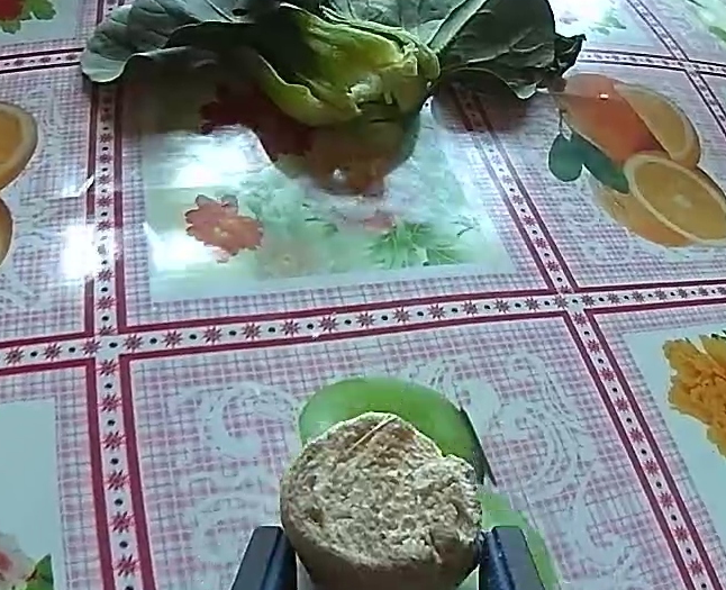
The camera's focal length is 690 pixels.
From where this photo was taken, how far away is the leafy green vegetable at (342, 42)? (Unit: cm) 20.1 cm
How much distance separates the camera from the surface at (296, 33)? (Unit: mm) 212 mm
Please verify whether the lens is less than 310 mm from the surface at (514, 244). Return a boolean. true
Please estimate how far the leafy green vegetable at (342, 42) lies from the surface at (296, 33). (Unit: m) 0.021 m
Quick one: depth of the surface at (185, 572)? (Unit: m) 0.123 m
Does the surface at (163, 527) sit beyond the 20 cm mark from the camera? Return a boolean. false
